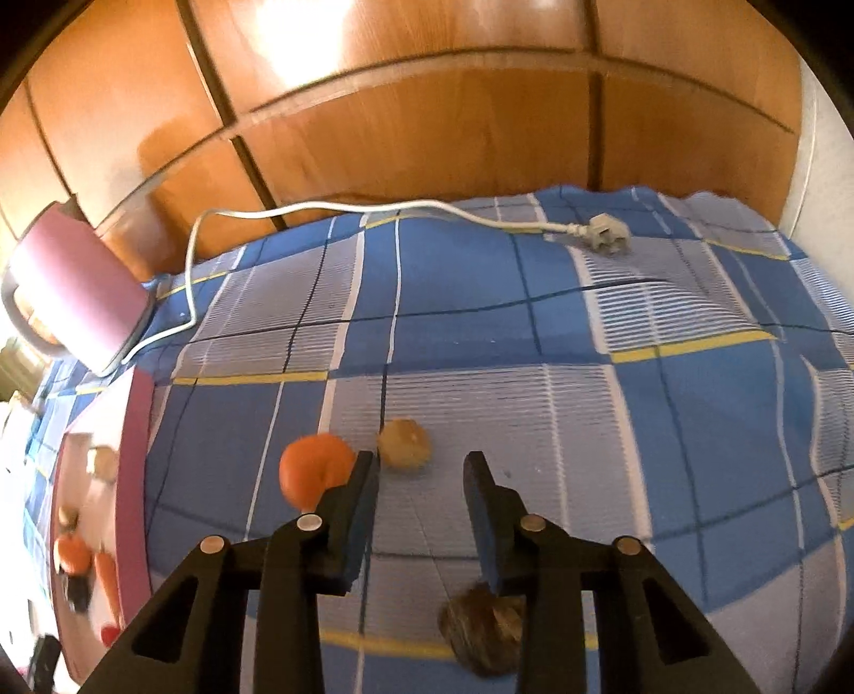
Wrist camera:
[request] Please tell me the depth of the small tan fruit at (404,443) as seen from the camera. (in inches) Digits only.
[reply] 5.9
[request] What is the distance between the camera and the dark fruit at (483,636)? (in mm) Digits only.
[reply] 90
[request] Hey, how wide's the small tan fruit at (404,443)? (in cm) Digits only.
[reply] 2.6
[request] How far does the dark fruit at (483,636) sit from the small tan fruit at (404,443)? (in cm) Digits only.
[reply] 9.3
